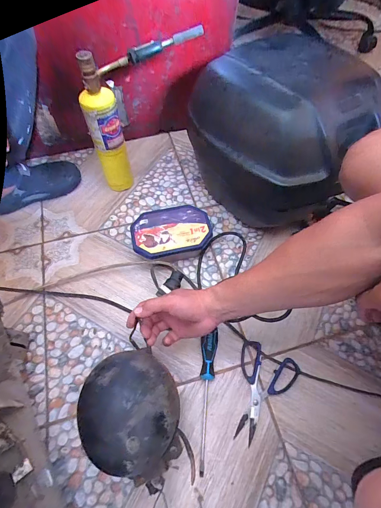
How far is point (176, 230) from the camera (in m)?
0.634
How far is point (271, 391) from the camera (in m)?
0.522
